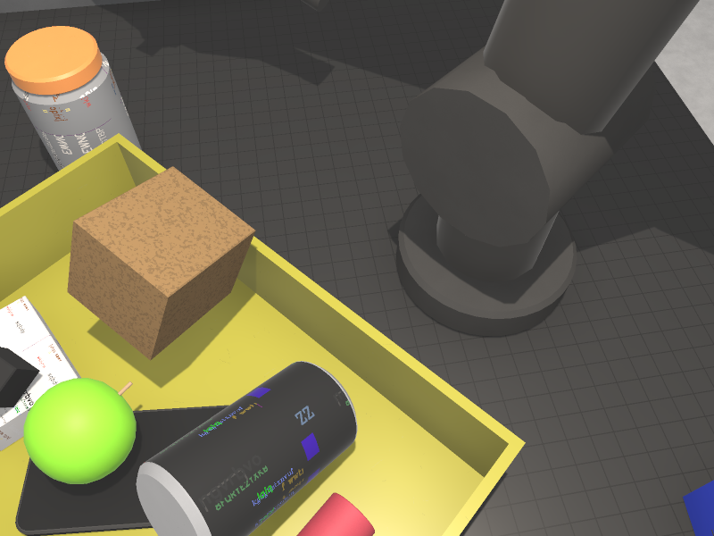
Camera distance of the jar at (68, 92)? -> about 452 mm
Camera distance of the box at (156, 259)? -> about 352 mm
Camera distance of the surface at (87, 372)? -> about 446 mm
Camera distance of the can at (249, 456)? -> about 327 mm
